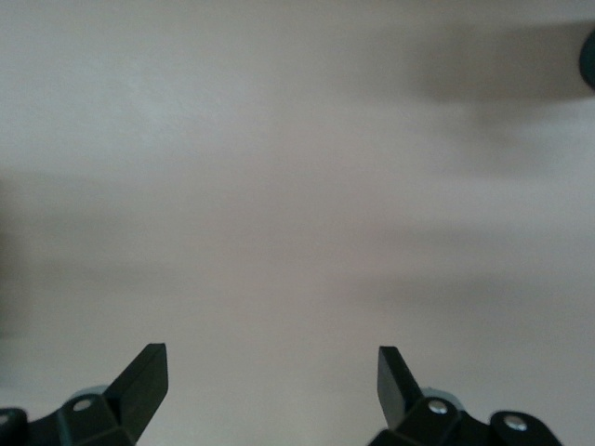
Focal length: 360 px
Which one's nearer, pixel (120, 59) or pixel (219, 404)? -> pixel (120, 59)
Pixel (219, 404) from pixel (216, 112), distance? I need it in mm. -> 464
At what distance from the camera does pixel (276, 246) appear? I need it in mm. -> 535
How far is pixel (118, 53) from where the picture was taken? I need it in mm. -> 489
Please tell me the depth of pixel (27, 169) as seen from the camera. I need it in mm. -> 526
